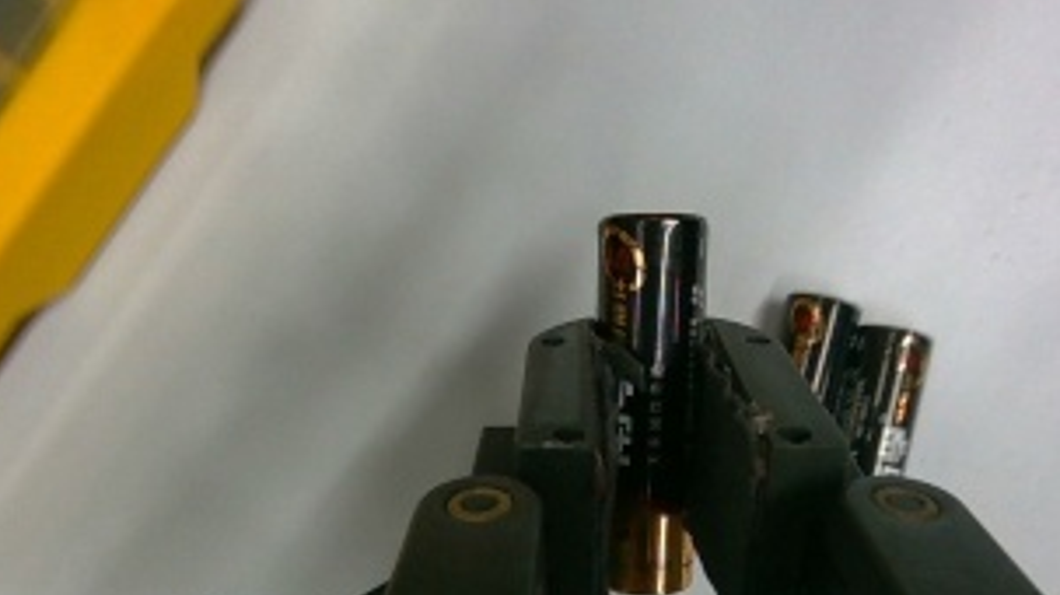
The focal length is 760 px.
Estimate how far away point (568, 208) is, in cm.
15.7
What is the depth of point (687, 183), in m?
0.155
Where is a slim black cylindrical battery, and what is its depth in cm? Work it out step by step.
Location: (890, 351)
Edge pixels: (844, 393), (916, 408)
Size in the image = √((916 - 844)² + (408 - 393)²) = 74 px
True size ≈ 1.3 cm
Depth = focal length · true size / size in the image = 760 · 1.3 / 74 = 13.4 cm
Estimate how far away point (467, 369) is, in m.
0.156
